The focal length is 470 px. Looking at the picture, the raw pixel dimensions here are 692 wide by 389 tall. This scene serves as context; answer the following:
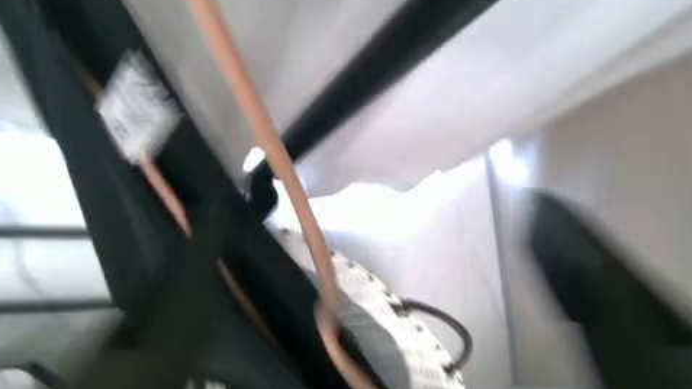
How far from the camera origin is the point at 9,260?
0.890 metres

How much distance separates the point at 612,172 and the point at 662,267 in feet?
0.811

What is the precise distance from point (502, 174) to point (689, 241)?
55.6cm

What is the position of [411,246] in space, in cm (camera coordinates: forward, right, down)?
(130.1, 18.1, 14.6)

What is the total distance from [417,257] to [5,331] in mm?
962

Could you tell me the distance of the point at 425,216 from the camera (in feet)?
4.348

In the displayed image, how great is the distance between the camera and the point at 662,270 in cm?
98.5

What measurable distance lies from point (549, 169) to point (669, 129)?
1.046 feet

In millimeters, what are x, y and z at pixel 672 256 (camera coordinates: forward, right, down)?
(973, 691, 131)

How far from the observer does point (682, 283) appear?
94.5 centimetres

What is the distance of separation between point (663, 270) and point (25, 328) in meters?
1.312

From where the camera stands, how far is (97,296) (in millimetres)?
942

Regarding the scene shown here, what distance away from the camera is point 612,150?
3.637ft

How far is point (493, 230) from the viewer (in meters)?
1.419

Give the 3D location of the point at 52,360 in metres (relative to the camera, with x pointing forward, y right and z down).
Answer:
(0.892, -0.580, 0.329)

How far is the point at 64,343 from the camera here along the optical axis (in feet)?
2.965

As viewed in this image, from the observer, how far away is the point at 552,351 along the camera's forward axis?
123.9 cm

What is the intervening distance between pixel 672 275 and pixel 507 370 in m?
0.595
